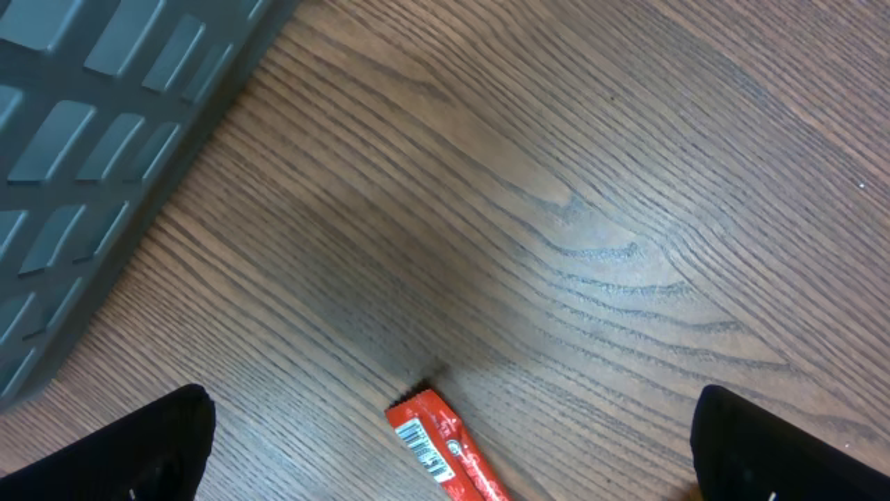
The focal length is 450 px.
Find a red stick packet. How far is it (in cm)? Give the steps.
Pixel: (427, 425)
Edges: (428, 471), (469, 438)
Size in the image = √((469 − 428)² + (471 − 438)²) = 53 px
True size ≈ 2.6 cm
Depth = focal length × true size / size in the image = 450 × 2.6 / 53 = 22.1 cm
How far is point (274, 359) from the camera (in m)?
0.229
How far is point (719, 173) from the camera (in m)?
0.213
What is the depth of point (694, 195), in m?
0.215
